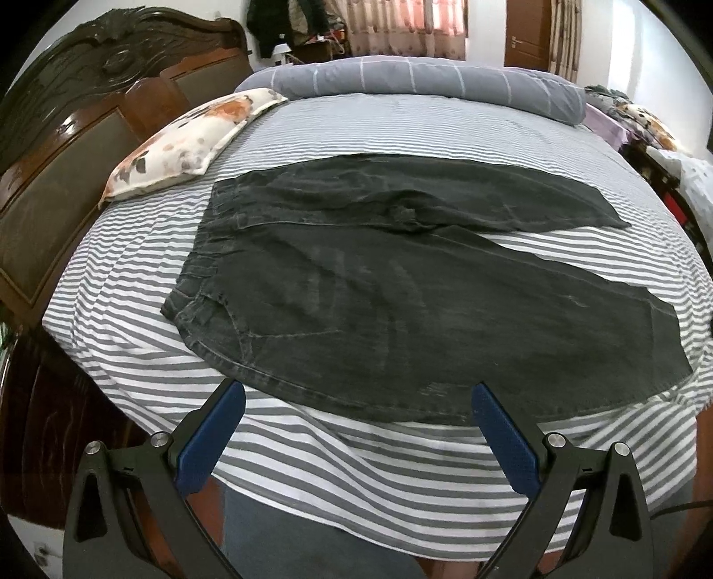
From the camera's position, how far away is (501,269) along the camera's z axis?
11.99 inches

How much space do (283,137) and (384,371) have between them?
63.6 cm

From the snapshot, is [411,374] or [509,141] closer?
[411,374]

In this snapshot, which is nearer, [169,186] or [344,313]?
[344,313]

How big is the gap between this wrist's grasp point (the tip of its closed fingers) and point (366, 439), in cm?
13.4

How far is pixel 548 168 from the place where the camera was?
47.1 centimetres

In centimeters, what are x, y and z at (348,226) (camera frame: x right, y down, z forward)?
(-1.3, -10.1, 36.0)

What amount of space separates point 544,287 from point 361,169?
0.359m

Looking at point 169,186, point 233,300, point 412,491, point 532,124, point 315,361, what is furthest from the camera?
point 532,124

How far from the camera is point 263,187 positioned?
441 mm

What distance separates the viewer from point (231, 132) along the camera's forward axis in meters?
0.574

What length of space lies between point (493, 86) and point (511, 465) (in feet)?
4.027

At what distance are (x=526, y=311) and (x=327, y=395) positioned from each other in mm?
237

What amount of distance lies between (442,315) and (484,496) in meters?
0.193

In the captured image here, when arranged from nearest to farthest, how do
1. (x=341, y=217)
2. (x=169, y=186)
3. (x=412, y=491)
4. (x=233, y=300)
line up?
(x=412, y=491) → (x=233, y=300) → (x=341, y=217) → (x=169, y=186)

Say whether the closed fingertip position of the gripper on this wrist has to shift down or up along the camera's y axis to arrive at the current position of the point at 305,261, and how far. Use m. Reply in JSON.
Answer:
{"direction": "up", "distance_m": 0.084}

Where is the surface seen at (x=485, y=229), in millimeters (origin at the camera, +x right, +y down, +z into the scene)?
(179, -102, 349)

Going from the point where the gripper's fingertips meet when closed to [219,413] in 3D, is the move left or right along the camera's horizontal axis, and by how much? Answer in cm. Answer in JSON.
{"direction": "left", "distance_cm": 5.1}

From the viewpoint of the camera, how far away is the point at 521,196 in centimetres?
39.0

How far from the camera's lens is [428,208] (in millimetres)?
349

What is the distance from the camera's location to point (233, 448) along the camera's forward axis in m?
0.201

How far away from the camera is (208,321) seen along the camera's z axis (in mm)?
299

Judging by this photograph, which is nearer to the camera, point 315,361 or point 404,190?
point 315,361

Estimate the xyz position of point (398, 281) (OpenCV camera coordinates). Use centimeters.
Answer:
(4.5, -2.3, 30.4)

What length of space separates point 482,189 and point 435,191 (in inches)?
3.48

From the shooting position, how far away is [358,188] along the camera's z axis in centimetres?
38.4

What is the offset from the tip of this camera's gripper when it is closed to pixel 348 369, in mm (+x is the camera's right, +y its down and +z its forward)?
(-9, 31, 130)
